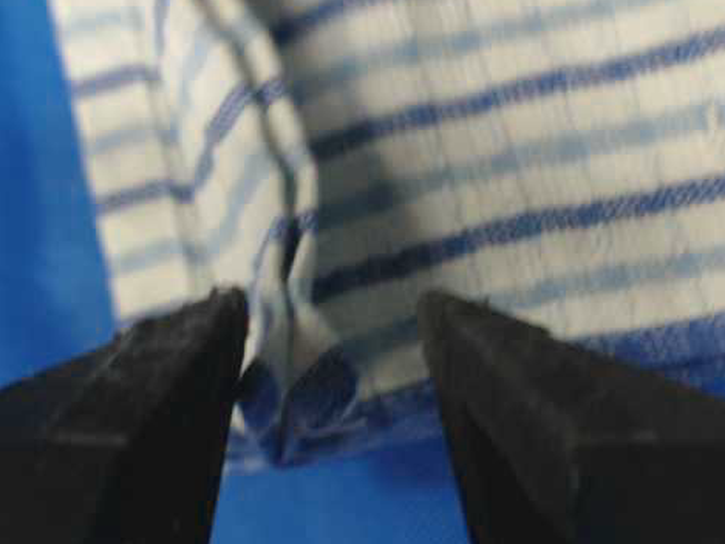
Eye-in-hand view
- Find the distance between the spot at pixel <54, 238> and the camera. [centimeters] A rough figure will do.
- Around 21 cm.
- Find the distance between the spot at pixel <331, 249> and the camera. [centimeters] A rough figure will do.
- Around 21 cm.
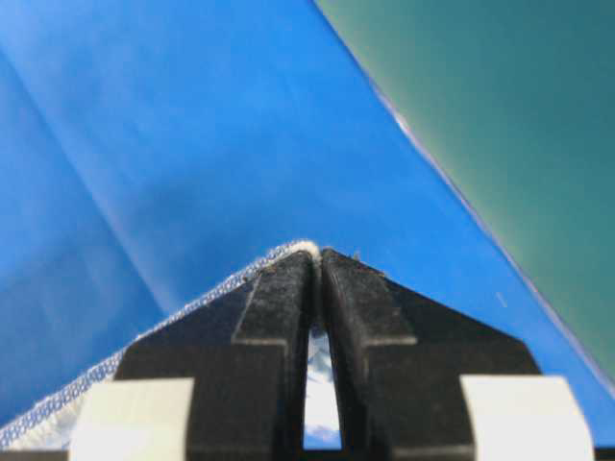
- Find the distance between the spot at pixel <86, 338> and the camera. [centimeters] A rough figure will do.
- Around 30 cm.
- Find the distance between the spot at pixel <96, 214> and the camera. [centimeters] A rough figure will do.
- Around 32 cm.
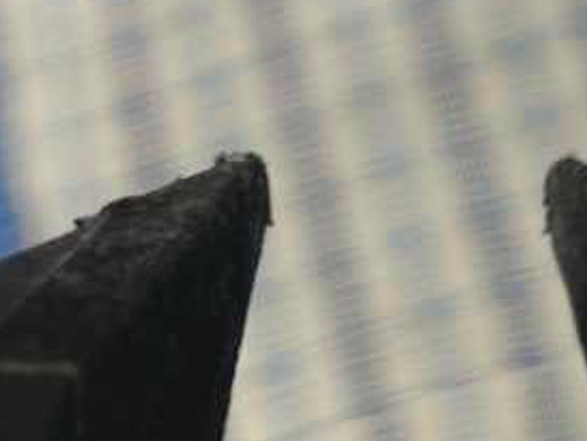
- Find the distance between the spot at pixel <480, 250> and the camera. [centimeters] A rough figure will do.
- Around 23 cm.
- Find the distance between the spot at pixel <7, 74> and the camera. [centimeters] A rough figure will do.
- Around 26 cm.
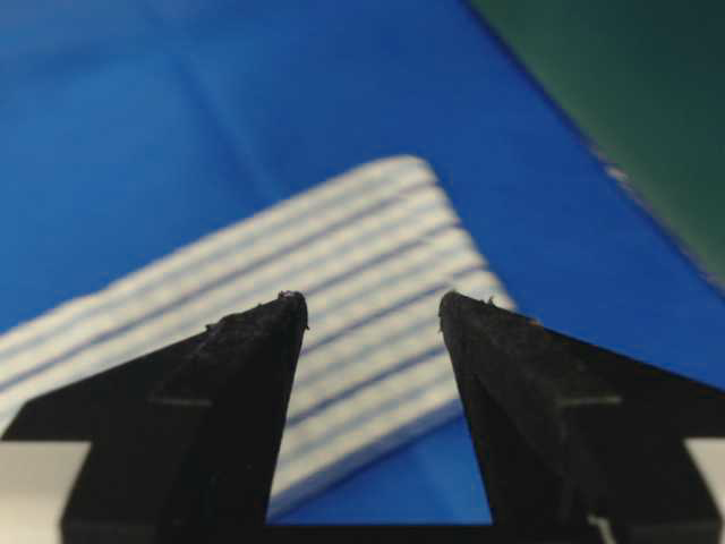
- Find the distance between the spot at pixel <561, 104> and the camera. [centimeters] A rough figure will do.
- Around 41 cm.
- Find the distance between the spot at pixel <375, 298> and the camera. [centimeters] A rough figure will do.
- Around 35 cm.
